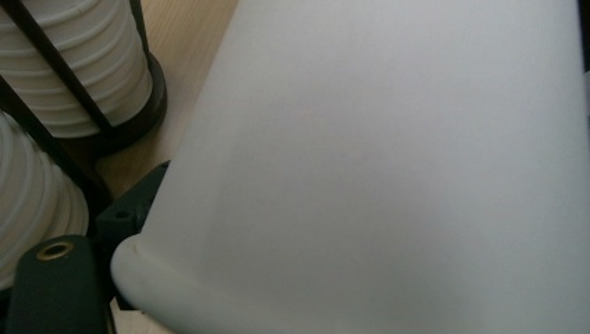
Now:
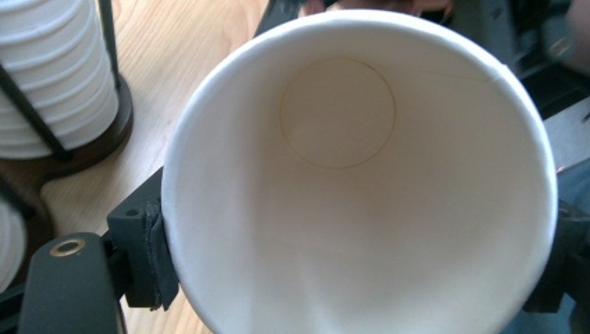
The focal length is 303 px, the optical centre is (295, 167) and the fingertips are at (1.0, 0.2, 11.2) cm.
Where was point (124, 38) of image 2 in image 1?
[149, 19]
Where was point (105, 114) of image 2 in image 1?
[141, 91]
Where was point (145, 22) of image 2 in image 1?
[167, 1]
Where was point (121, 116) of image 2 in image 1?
[156, 93]
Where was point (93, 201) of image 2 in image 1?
[141, 173]
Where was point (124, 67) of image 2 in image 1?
[153, 46]
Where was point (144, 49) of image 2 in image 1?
[169, 27]
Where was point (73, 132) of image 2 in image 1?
[116, 110]
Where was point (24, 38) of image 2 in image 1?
[67, 16]
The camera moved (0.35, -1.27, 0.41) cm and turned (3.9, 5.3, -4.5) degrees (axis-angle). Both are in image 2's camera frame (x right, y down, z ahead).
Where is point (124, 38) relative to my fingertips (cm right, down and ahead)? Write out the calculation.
In image 1: (149, 19)
Lens distortion: small
With the camera's turn undone = (149, 19) rotated by (-3.9, -5.3, 4.5) degrees = (130, 25)
Shift in y = 25 - 38 = -13 px
Pixels from centre = 25 - 167 = -142 px
Depth = (focal length * move down - pixels from centre * move ahead) / shift = (303 * (-1.27) - (-142) * 0.41) / (-13) = (-384.81 - (-58.22)) / (-13) = -326.59 / (-13) = 25.1 cm
Right of the camera = (x - centre x) * depth / focal length = (124 - 295) * 25.1 / 303 = -14.2 cm
Down from the camera = (y - centre y) * depth / focal length = (38 - 167) * 25.1 / 303 = -10.7 cm
Offset = (right, down, depth) - fingertips = (-14.2, -10.7, 25.1) - (1.0, 0.2, 11.2) = (-15.2, -10.9, 13.9) cm
Between the fingers? no
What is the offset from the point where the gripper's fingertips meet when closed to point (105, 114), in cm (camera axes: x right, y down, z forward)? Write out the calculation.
In image 1: (141, 91)
Lens distortion: small
With the camera's turn undone = (141, 91) rotated by (-3.9, -5.3, 4.5) degrees = (113, 96)
Shift in y = 96 - 114 = -18 px
Pixels from centre = 96 - 167 = -71 px
Depth = (focal length * move down - pixels from centre * move ahead) / shift = (303 * (-1.27) - (-71) * 0.41) / (-18) = (-384.81 - (-29.11)) / (-18) = -355.7 / (-18) = 19.8 cm
Right of the camera = (x - centre x) * depth / focal length = (105 - 295) * 19.8 / 303 = -12.4 cm
Down from the camera = (y - centre y) * depth / focal length = (114 - 167) * 19.8 / 303 = -3.5 cm
Offset = (right, down, depth) - fingertips = (-12.4, -3.5, 19.8) - (1.0, 0.2, 11.2) = (-13.4, -3.7, 8.6) cm
Between the fingers? no
